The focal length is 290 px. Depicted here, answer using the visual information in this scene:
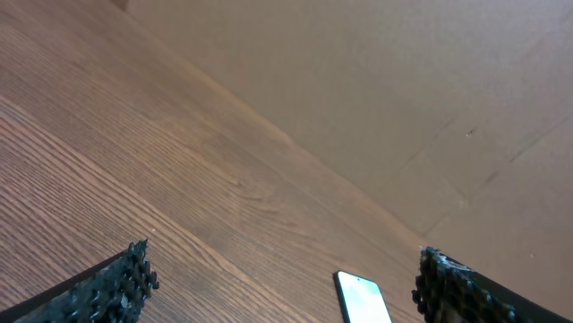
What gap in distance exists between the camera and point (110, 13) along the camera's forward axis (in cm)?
57.1

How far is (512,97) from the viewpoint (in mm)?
524

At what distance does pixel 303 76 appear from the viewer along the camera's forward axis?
58.7 cm

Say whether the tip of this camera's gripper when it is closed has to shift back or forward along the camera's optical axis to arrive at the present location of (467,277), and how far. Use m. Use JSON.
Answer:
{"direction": "back", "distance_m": 0.020}

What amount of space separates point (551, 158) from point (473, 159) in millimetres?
134

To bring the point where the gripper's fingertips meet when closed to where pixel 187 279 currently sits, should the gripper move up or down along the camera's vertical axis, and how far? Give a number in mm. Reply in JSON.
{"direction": "down", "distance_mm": 71}

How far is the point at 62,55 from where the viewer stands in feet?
1.277

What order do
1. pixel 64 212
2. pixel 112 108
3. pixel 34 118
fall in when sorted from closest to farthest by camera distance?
pixel 64 212, pixel 34 118, pixel 112 108

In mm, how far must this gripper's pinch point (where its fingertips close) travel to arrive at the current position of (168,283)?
194

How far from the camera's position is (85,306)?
0.069m

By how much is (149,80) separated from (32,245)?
0.326m

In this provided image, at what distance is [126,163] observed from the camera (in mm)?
316

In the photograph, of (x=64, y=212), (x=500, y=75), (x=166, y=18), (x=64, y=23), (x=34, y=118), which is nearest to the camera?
(x=64, y=212)

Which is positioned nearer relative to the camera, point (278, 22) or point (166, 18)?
point (278, 22)

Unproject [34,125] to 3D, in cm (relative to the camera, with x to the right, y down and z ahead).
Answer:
(-25.1, -3.7, 28.5)

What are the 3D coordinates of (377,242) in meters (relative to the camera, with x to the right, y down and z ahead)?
(0.157, 0.140, 0.505)

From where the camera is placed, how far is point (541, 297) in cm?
64.9

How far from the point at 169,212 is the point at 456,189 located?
563 mm

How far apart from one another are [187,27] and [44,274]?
0.537 meters

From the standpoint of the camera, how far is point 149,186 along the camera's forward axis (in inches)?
12.26

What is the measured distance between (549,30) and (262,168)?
528mm

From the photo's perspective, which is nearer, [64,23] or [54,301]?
[54,301]

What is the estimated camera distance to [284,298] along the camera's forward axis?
0.303 m

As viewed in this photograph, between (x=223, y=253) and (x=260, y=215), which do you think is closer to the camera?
(x=223, y=253)

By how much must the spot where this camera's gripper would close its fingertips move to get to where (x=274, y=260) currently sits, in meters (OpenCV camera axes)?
(-0.014, 0.080, 0.240)

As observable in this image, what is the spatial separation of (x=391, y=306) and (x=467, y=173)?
1.122 ft

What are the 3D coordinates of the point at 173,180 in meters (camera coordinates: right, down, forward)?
(-0.132, 0.022, 0.336)
